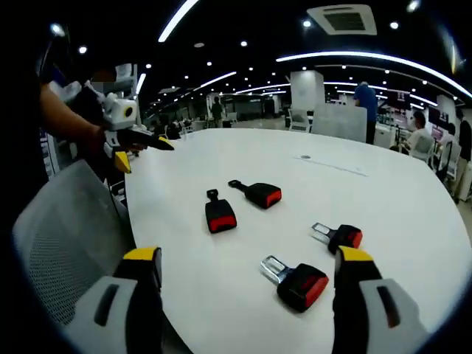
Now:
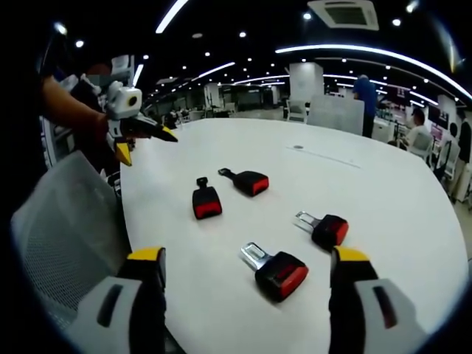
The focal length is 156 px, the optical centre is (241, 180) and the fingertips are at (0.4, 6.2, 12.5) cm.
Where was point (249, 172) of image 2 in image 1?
[261, 184]
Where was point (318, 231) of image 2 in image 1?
[335, 242]
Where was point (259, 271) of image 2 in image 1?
[281, 284]
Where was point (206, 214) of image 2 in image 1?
[220, 228]
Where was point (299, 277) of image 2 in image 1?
[321, 287]
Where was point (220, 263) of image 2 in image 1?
[238, 277]
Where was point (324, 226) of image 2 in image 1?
[340, 236]
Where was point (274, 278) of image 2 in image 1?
[296, 290]
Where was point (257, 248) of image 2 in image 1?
[276, 261]
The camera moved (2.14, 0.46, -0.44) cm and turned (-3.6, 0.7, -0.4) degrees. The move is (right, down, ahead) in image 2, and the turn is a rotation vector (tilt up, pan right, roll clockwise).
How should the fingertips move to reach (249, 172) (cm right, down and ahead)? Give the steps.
Match in image 1: (261, 184)
Lens distortion: small
Without the rotation = (261, 184) rotated by (3.6, -0.7, 0.4) degrees = (259, 174)
Shift in x = 259 - 249 = 10 px
Pixels from centre = 259 - 241 = 18 px
Depth = (focal length * move right - pixels from centre * move ahead) / shift = (156 * 2.14 - 18 * (-0.44)) / 10 = (333.84 - (-7.92)) / 10 = 341.76 / 10 = 34.2 cm
Right of the camera ≈ 1.8 cm
Down from the camera ≈ -1.9 cm
From the fingertips = (right, down, depth) - fingertips = (1.8, -1.9, 34.2) - (0.4, 6.2, 12.5) = (1.4, -8.1, 21.7) cm
Is that point where the fingertips would close? no
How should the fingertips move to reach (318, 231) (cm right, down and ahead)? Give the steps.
Match in image 1: (335, 242)
Lens distortion: too large to triangulate
Depth ≈ 18.7 cm
Right of the camera ≈ 10.7 cm
Down from the camera ≈ 7.0 cm
From the fingertips = (right, down, depth) - fingertips = (10.7, 7.0, 18.7) - (0.4, 6.2, 12.5) = (10.3, 0.8, 6.2) cm
Is that point where the fingertips would close? no
